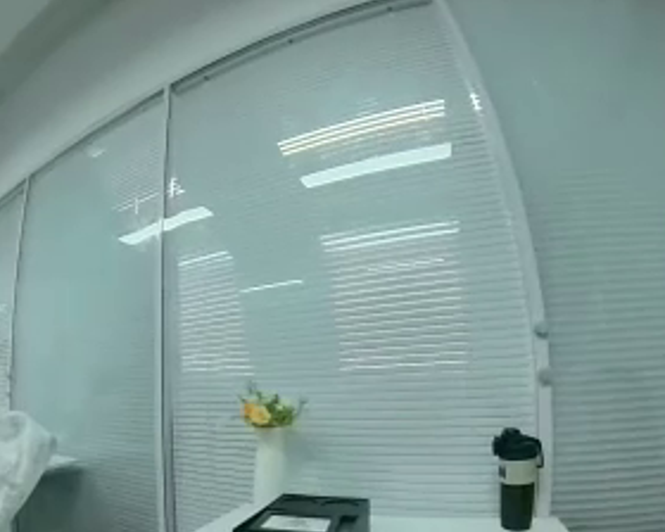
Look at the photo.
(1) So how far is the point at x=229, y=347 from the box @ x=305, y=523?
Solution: Around 60.3 cm, point to point.
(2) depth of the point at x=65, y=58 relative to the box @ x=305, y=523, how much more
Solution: Estimated 150.4 cm.
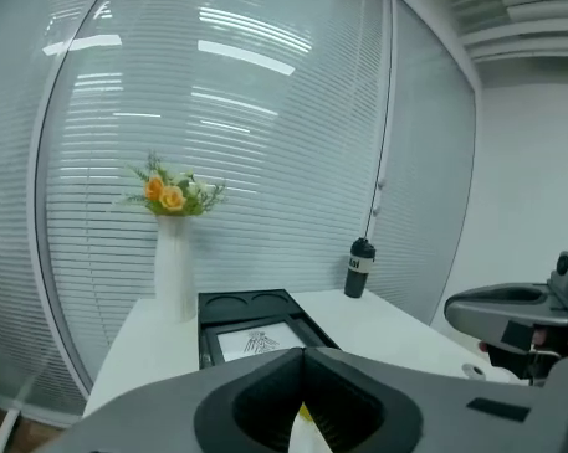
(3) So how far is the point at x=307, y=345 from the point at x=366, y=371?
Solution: Around 21.8 cm, point to point.
